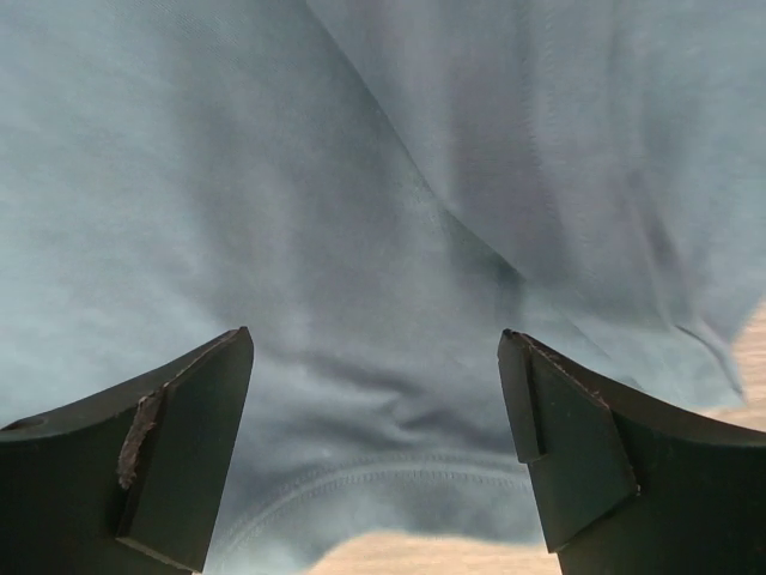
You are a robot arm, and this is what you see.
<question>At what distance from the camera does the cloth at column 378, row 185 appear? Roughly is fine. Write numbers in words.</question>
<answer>one hundred forty-four millimetres</answer>
